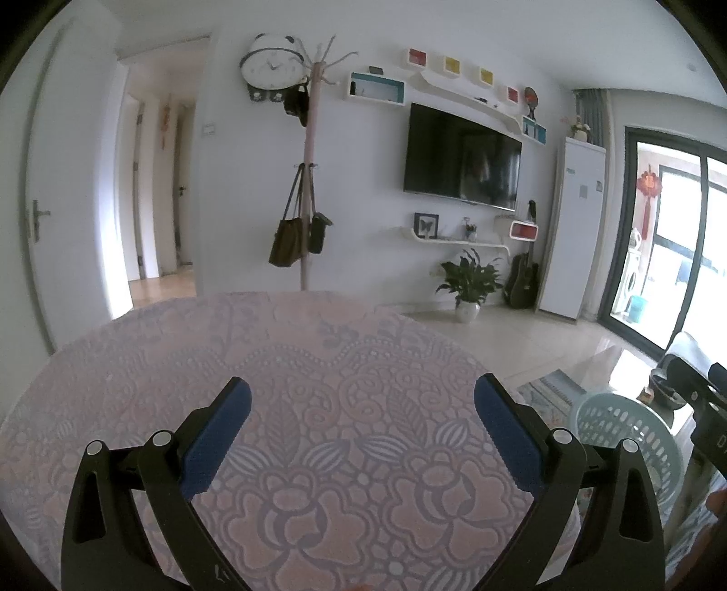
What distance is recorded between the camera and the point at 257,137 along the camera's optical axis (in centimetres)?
134.6

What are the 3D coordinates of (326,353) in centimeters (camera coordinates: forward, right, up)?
(29.2, -3.9, -5.5)

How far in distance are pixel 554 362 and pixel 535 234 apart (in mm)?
1162

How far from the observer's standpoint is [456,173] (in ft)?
5.76

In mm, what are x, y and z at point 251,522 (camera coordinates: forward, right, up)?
(120, -68, -134)

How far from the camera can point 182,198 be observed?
261.1cm

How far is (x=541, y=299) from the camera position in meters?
2.28

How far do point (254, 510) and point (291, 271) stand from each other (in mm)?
1663

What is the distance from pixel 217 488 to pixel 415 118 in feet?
6.38

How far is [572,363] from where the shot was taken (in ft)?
5.03

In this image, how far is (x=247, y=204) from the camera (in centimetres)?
148.4

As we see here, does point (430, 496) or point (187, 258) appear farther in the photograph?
point (187, 258)

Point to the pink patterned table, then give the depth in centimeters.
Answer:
(291, 409), 21.5 centimeters

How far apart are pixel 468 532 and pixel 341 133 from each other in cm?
179.3

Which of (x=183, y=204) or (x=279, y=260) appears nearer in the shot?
(x=279, y=260)

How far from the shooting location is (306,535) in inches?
4.65

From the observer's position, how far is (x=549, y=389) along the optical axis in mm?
723

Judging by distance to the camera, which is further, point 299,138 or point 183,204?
point 183,204
